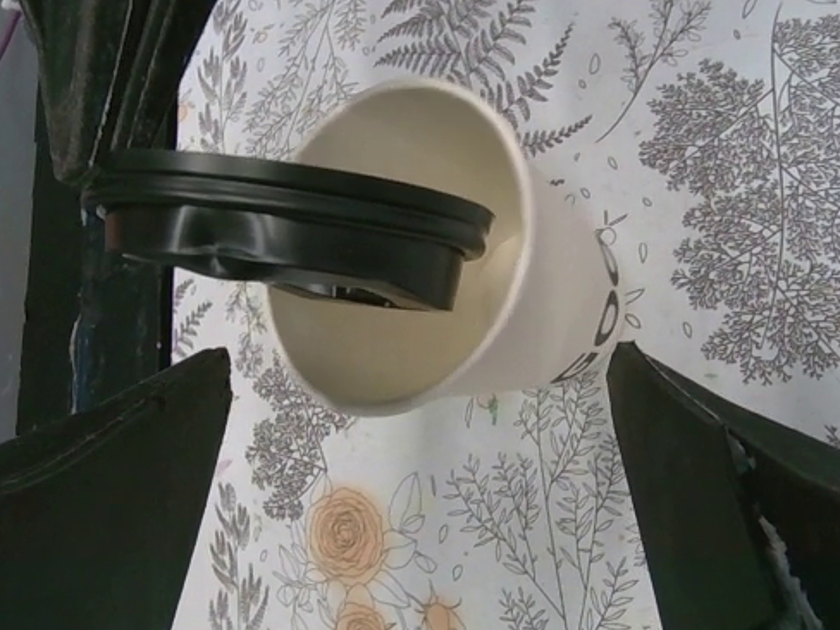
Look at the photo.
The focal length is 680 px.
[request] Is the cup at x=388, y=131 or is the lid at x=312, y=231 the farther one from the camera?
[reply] the cup
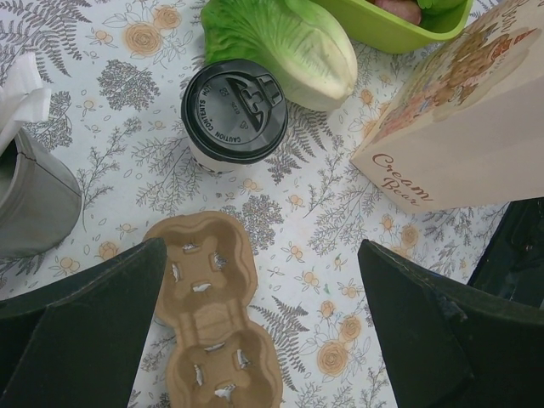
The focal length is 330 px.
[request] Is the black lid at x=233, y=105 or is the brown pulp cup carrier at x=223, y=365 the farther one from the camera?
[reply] the brown pulp cup carrier
